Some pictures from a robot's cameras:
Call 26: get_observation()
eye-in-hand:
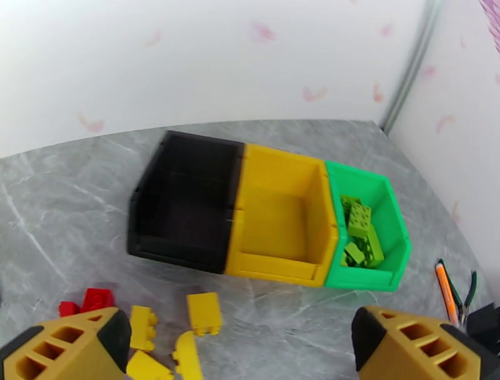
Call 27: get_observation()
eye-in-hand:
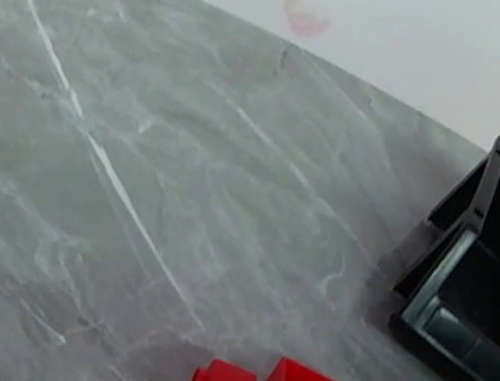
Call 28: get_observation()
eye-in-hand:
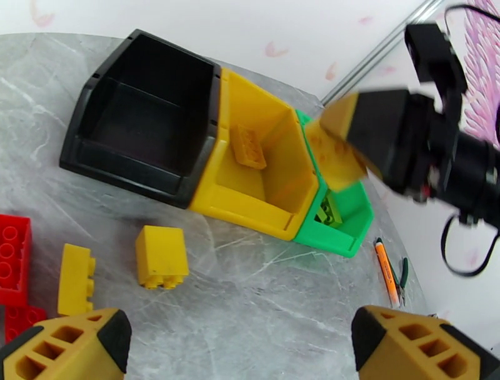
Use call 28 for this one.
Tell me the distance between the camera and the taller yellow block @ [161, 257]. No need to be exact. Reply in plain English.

Depth: 18 cm.

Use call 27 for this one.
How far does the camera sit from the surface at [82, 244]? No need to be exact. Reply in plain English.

Estimated at 27 cm.

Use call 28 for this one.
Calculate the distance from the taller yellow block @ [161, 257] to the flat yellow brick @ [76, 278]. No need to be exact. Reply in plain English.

Approximately 7 cm.

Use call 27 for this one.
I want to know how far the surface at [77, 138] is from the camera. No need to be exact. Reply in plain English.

It's roughly 32 cm from the lens.

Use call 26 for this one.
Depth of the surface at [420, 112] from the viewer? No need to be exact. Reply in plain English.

About 57 cm.

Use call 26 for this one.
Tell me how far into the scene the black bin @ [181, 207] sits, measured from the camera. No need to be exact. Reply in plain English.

The depth is 38 cm.

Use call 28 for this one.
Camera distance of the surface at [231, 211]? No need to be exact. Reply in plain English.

24 cm, roughly.

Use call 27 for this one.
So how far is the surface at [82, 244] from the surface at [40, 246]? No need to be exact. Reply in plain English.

I get 2 cm.

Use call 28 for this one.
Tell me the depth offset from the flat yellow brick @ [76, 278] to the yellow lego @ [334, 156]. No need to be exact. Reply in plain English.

by 3 cm

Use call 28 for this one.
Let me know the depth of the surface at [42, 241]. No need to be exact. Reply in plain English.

Depth: 15 cm.

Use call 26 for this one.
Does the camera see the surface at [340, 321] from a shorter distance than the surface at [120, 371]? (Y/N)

N

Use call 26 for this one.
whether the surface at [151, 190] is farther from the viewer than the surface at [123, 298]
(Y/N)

Y

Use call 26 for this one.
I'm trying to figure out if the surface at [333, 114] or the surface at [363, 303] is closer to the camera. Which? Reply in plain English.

Going with the surface at [363, 303].

